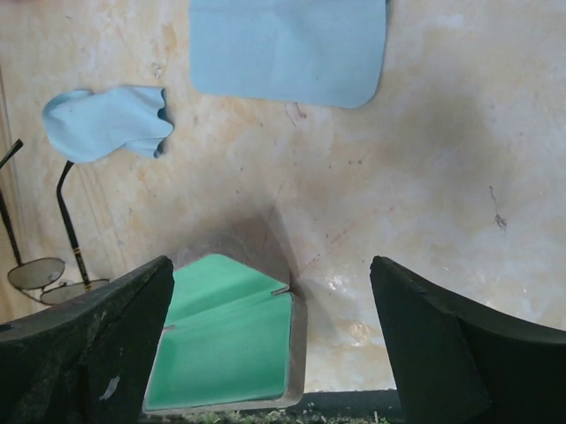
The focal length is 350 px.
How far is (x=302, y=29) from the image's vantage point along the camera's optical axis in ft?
0.626

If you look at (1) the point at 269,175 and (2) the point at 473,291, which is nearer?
(2) the point at 473,291

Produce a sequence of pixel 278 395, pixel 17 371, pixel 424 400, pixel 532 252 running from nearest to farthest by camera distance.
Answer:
1. pixel 17 371
2. pixel 424 400
3. pixel 532 252
4. pixel 278 395

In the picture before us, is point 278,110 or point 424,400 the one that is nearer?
point 424,400

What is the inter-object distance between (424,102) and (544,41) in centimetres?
5.0

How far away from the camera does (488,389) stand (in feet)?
0.222

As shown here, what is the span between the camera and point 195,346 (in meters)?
0.285

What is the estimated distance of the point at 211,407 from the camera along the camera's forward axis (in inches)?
8.99

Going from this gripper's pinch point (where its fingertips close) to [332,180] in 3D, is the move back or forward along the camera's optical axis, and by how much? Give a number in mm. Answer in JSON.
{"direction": "forward", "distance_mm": 56}

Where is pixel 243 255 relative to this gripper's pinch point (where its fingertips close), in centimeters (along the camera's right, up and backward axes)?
(-1.9, -0.4, -5.5)

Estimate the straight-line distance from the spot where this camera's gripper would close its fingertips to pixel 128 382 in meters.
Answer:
0.070

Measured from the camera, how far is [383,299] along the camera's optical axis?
0.133 m

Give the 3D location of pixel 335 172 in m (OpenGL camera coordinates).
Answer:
(0.031, 0.025, -0.202)

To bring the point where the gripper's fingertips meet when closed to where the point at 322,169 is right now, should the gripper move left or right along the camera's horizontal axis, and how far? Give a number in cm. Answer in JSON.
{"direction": "right", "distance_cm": 2.7}

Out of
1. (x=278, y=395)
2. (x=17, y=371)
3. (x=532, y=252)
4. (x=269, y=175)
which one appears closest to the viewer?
(x=17, y=371)

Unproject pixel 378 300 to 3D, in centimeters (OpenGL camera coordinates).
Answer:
(3.8, -3.4, -13.8)

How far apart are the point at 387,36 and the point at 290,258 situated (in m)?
0.142

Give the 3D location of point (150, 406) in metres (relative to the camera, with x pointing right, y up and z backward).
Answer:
(-0.105, -0.152, -0.272)

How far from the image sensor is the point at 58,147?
0.305m

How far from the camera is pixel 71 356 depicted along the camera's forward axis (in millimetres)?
75

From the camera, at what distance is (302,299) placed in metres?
0.237

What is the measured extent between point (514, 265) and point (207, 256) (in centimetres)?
15.8

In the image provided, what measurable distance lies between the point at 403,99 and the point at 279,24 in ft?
0.278

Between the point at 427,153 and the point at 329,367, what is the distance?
0.515 feet

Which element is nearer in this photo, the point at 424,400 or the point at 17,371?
the point at 17,371

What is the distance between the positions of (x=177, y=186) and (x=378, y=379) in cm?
20.2

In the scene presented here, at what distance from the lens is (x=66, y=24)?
0.301 m
